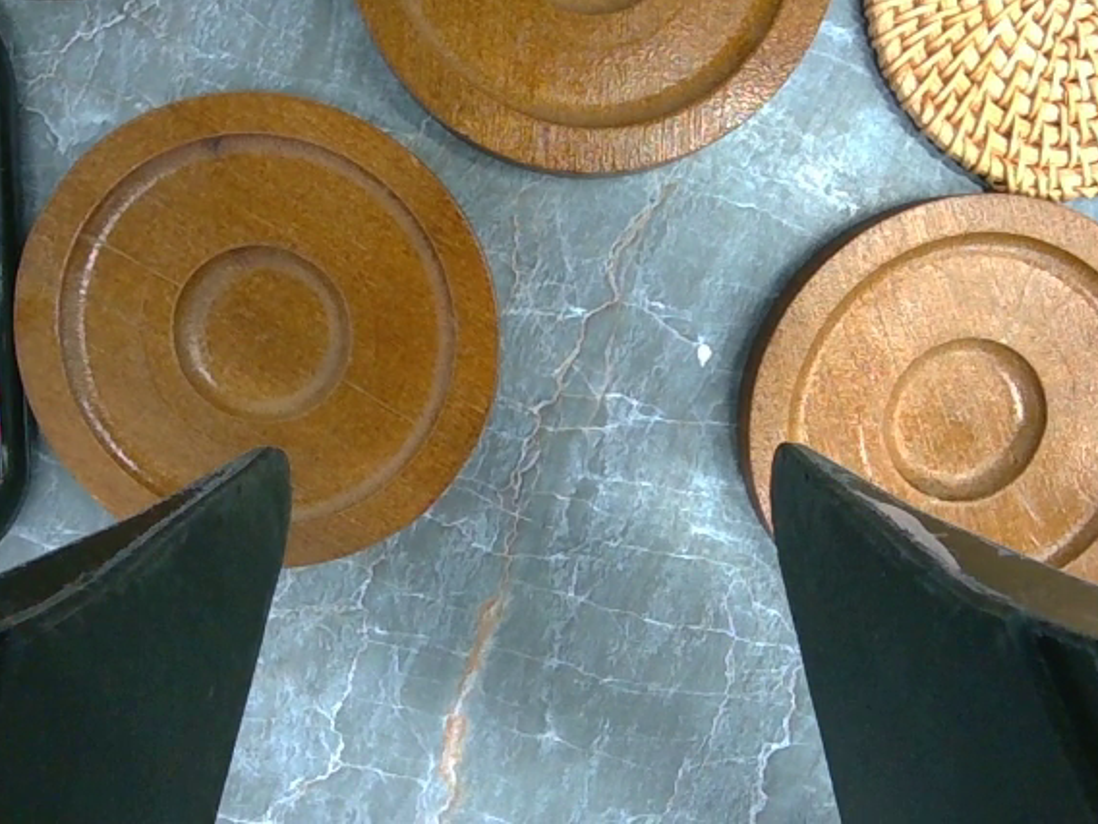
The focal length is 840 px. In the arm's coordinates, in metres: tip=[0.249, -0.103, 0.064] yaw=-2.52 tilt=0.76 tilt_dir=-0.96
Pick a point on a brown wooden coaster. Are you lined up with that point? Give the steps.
Brown wooden coaster: pixel (260, 302)
Spot straight below the gripper: (528, 409)
Error right in the image ≈ -0.063 m
Error up in the image ≈ 0.028 m
Image right, in the arm's axes = (cos(yaw), sin(yaw)) = (cos(-2.52), sin(-2.52)) = (-0.813, -0.582)
Image up, in the arm's axes = (-sin(yaw), cos(yaw)) = (0.582, -0.813)
Move = error right * image right + error up * image up = -0.063 * (-0.813, -0.582) + 0.028 * (0.582, -0.813) = (0.068, 0.014) m
Target = tip + move = (0.249, -0.103) + (0.068, 0.014) = (0.317, -0.089) m
Length of the move = sqrt(0.068^2 + 0.014^2) = 0.069 m
Lined up (within 0.02 m)? 0.069 >= 0.02, so no
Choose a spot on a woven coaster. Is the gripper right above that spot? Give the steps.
Woven coaster: pixel (1073, 12)
Spot straight below the gripper: (528, 409)
Error right in the image ≈ 0.125 m
Error up in the image ≈ 0.091 m
Image right, in the arm's axes = (cos(yaw), sin(yaw)) = (cos(-2.52), sin(-2.52)) = (-0.813, -0.582)
Image up, in the arm's axes = (-sin(yaw), cos(yaw)) = (0.582, -0.813)
Move = error right * image right + error up * image up = 0.125 * (-0.813, -0.582) + 0.091 * (0.582, -0.813) = (-0.049, -0.147) m
Target = tip + move = (0.249, -0.103) + (-0.049, -0.147) = (0.200, -0.250) m
Length of the move = sqrt((-0.049)^2 + (-0.147)^2) = 0.155 m
Lined up (within 0.02 m)? 0.155 >= 0.02, so no
